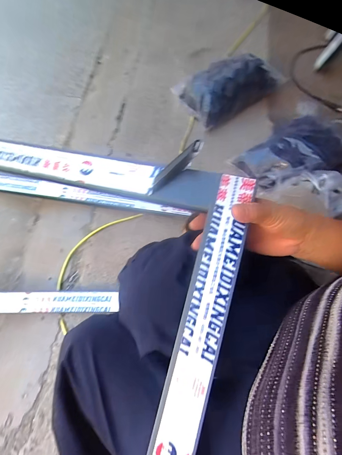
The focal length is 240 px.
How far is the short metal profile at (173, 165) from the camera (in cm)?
30.5
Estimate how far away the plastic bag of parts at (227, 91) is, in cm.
97.2
